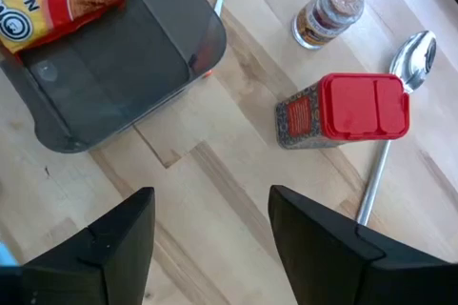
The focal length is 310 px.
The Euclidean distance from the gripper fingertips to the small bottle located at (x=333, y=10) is 223 mm.
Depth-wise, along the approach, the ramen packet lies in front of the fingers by 154 mm.
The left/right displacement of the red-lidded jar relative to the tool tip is 101 mm right.
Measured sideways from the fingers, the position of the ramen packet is 127 mm left.
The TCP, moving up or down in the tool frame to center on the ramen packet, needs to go 73 mm up.
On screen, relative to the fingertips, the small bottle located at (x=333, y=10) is higher.
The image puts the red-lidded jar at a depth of 214 mm.
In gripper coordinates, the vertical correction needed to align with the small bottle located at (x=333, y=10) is 75 mm up.
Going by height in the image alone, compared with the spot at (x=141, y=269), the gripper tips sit higher.
